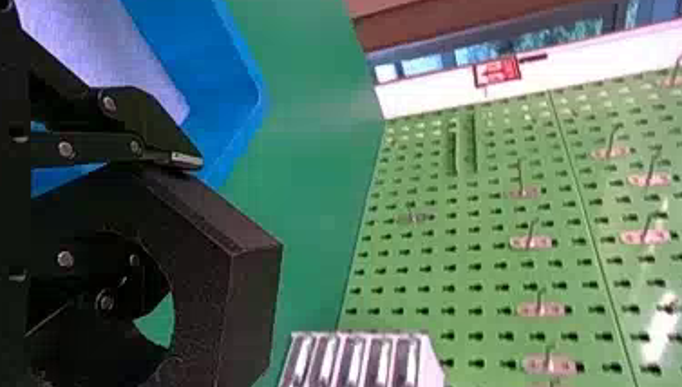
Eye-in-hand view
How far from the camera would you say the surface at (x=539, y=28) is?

~331.1 centimetres

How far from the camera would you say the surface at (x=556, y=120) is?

~100.8 centimetres

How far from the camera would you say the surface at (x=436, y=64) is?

~356.1 centimetres

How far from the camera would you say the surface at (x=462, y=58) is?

~351.3 centimetres

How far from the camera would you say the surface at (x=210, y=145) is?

~40.1 centimetres

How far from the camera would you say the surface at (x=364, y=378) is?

~53.0 centimetres

